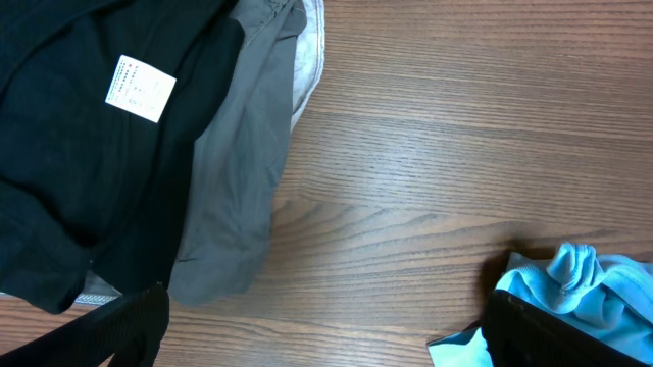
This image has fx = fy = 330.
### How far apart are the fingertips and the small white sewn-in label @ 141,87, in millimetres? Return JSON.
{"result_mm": 152}

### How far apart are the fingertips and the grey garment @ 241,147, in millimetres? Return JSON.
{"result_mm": 169}

